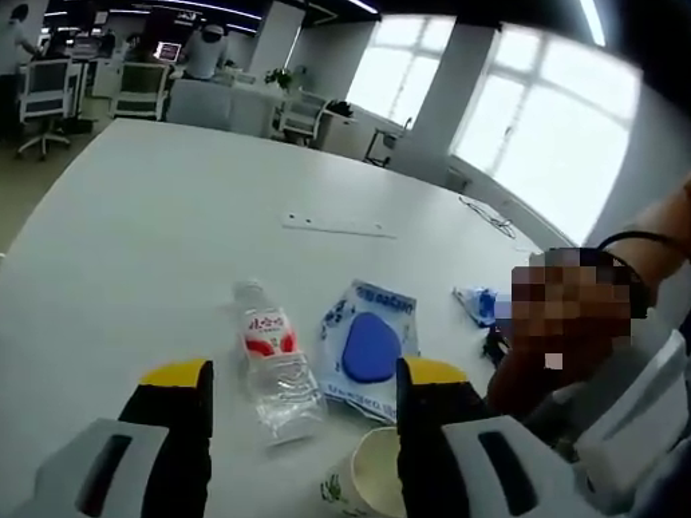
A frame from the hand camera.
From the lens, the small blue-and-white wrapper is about 47 centimetres away.
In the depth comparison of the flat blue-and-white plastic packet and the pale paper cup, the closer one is the pale paper cup.
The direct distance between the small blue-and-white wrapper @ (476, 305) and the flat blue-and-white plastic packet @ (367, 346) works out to 30 centimetres.
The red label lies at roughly 23 centimetres from the camera.
